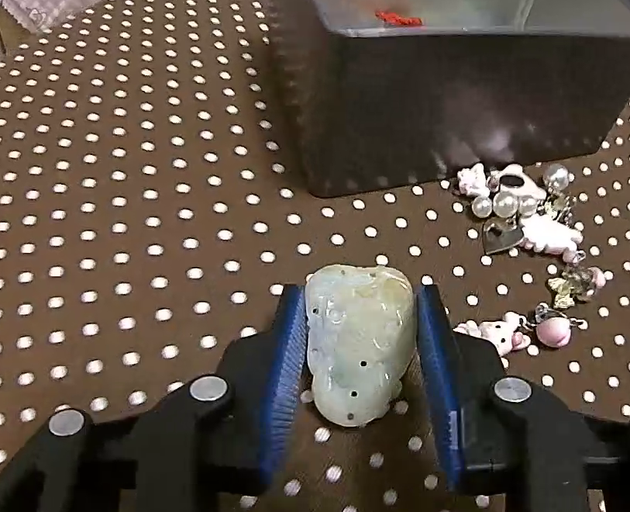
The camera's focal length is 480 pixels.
Prompt: How do the spot at pixel column 359, row 349 and the spot at pixel column 82, row 257 compare, which is closer to the camera? Return JSON.
Response: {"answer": "spot at pixel column 359, row 349"}

Prompt: The spot at pixel column 590, row 337: how much farther than the spot at pixel column 333, row 404? (Unit: cm) Return JSON.
Response: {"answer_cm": 2.3}

Prompt: how far the spot at pixel column 359, row 349 from the spot at pixel column 333, row 404
(Unit: cm) Return JSON.
Response: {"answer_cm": 1.7}

